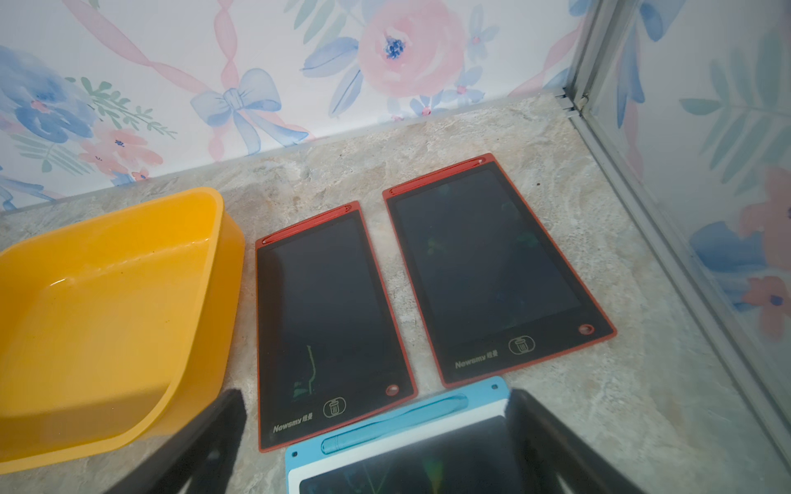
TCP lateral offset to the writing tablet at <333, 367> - Left: 4 cm
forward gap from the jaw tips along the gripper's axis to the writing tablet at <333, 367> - 12 cm
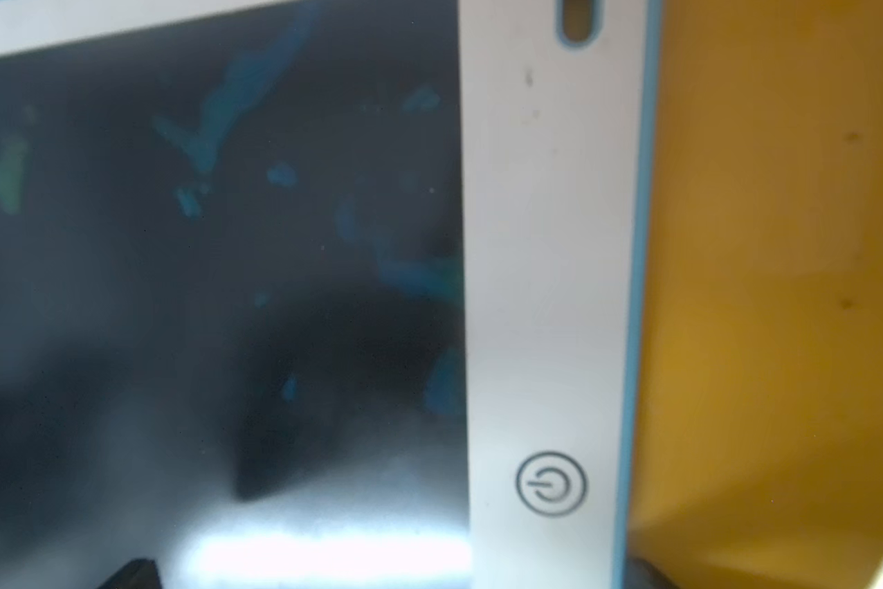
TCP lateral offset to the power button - Right: 3 cm
